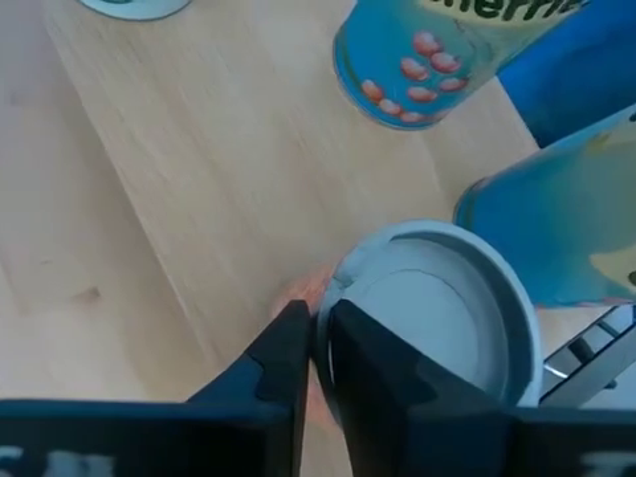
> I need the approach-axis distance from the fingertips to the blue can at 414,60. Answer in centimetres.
7.8 cm
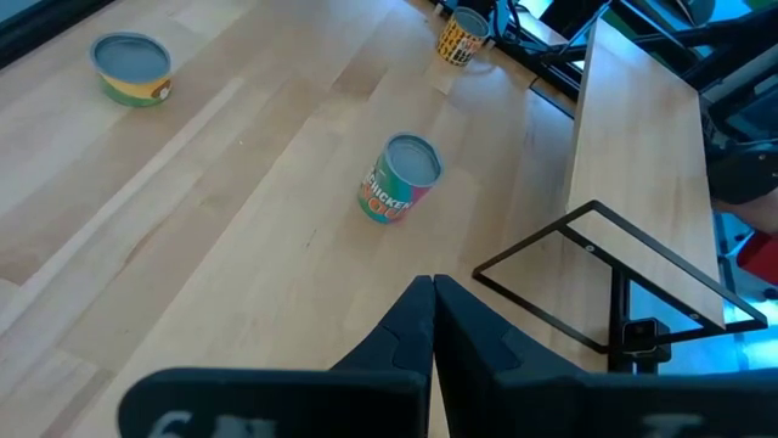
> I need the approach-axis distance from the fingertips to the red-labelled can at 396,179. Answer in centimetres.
27.6 cm
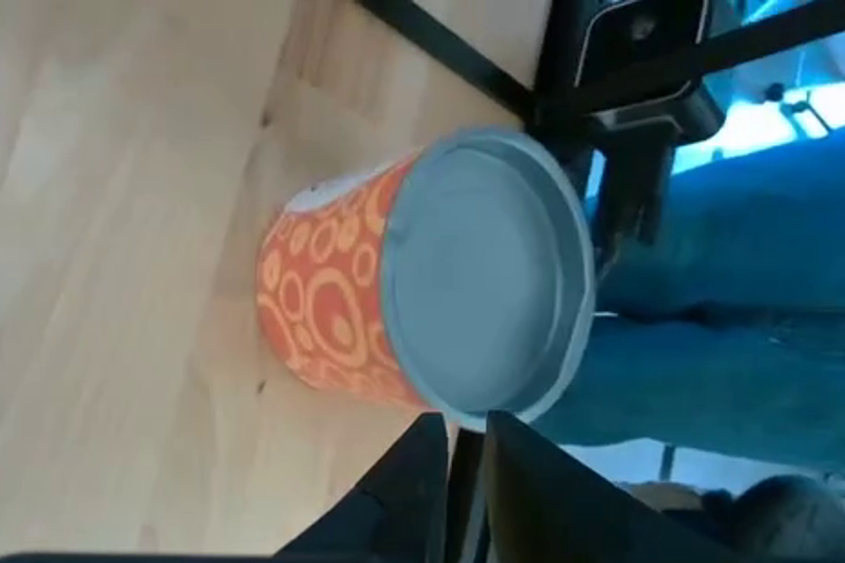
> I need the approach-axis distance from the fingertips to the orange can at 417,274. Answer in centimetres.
1.7 cm
